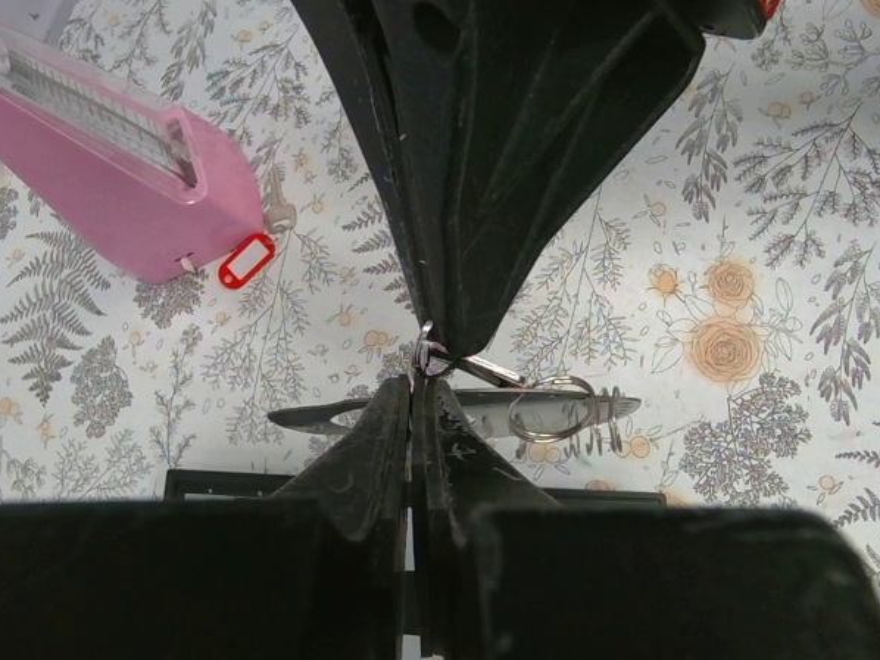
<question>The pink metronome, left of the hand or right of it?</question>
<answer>left</answer>
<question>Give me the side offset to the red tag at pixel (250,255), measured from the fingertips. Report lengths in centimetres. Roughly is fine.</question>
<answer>left: 13</answer>
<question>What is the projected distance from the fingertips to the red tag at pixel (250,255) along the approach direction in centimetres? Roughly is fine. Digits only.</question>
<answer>25</answer>
